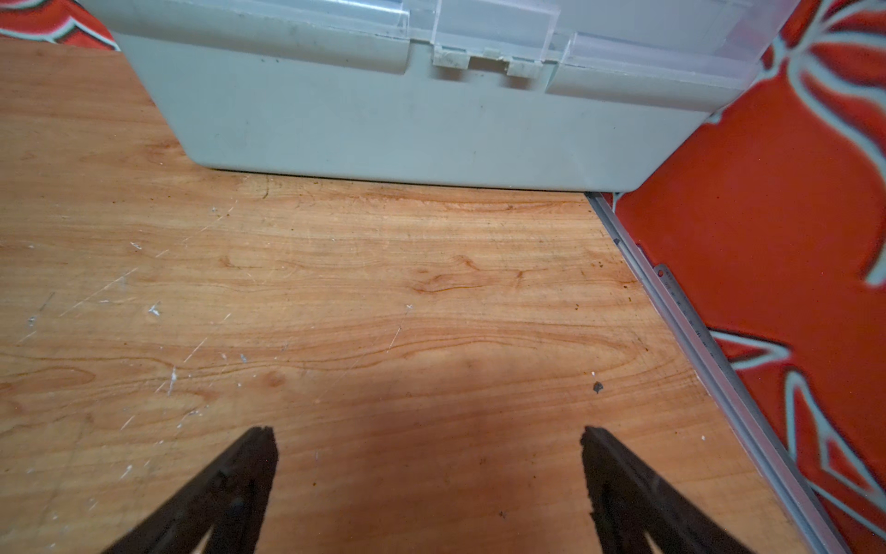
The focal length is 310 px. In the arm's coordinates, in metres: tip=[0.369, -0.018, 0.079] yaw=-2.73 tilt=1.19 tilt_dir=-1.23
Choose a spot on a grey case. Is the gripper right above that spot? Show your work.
Grey case: pixel (408, 120)
Spot straight below the gripper: (412, 487)
Gap right in the image ~ -0.022 m
Gap up in the image ~ 0.190 m
Image right, in the arm's axes = (cos(yaw), sin(yaw)) = (cos(-2.73), sin(-2.73)) = (-0.916, -0.400)
Image up, in the arm's axes = (-sin(yaw), cos(yaw)) = (0.400, -0.916)
Move = gap right * image right + gap up * image up = -0.022 * (-0.916, -0.400) + 0.190 * (0.400, -0.916) = (0.096, -0.165) m
Goal = tip + move = (0.369, -0.018) + (0.096, -0.165) = (0.465, -0.183) m
Length of the move = sqrt(0.096**2 + (-0.165)**2) = 0.191 m
Lined up (within 0.02 m)? 0.191 >= 0.02, so no
